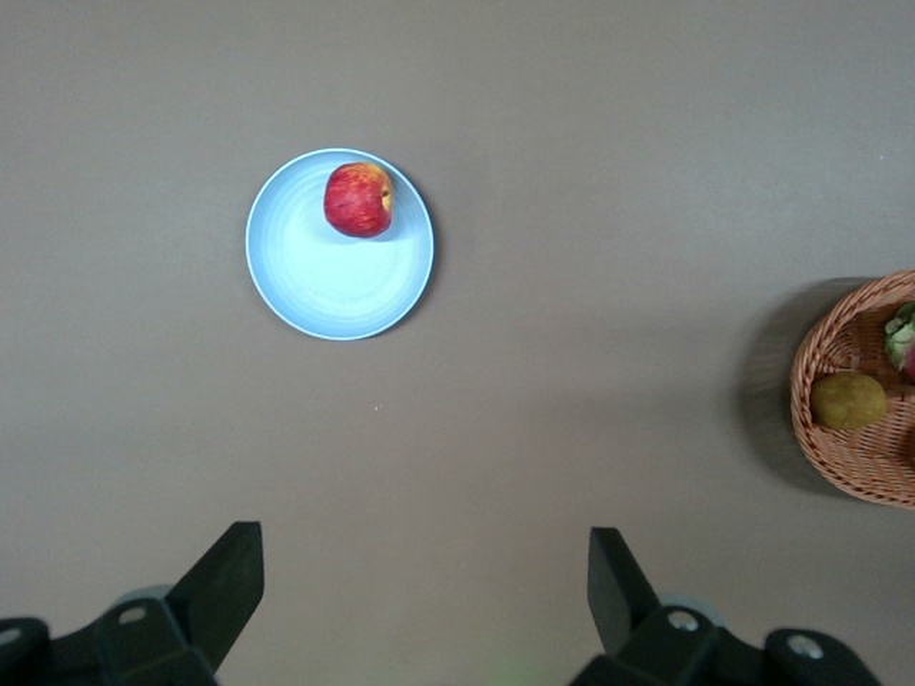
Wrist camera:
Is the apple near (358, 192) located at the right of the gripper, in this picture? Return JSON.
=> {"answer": false}
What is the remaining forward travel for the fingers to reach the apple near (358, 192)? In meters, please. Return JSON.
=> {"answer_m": 0.394}
